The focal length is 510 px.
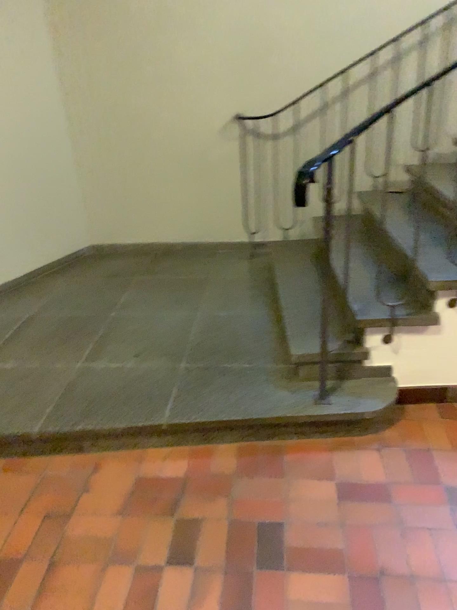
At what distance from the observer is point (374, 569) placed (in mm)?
1672

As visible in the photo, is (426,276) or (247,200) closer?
(426,276)

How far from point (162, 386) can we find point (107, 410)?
28cm

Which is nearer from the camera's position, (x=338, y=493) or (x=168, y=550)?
(x=168, y=550)

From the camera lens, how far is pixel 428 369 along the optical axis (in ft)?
7.84

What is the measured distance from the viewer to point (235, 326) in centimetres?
292

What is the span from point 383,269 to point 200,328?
41.7 inches

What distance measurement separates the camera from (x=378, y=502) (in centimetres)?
191

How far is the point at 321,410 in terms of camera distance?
7.25 ft

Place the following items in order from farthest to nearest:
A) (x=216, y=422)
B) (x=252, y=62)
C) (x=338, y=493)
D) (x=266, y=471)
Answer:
(x=252, y=62)
(x=216, y=422)
(x=266, y=471)
(x=338, y=493)

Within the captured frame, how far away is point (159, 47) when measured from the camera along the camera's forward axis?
3.56 metres

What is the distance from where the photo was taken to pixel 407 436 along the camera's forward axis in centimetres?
223

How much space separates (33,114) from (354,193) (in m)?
2.36

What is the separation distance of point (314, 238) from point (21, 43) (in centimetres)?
246

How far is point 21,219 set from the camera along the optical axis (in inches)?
142

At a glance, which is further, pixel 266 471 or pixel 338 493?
pixel 266 471

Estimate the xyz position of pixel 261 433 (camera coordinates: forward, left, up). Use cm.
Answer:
(226, -15, -60)

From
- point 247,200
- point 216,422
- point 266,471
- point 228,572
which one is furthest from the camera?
point 247,200

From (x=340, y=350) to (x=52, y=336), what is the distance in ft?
5.43

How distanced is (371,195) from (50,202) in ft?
7.79

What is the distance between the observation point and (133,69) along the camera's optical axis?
3.63m

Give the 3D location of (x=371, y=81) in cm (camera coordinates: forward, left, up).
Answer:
(351, -99, 150)

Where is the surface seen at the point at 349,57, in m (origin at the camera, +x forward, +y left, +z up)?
(3.47, -0.84, 1.64)
